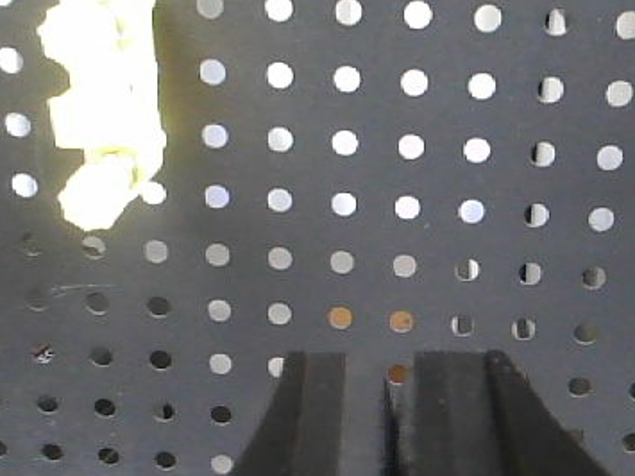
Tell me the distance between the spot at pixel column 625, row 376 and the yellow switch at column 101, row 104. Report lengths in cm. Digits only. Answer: 14.7
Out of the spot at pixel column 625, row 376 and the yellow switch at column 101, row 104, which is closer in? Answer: yellow switch at column 101, row 104
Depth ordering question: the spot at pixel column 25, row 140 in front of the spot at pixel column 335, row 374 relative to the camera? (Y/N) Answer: N
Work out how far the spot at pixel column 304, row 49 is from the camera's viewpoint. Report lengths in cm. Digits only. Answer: 20.9
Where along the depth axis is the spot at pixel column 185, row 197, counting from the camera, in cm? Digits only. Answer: 23.0
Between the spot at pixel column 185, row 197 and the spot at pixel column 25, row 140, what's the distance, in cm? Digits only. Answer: 4.2
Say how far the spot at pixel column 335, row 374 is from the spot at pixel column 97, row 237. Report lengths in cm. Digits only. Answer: 14.9
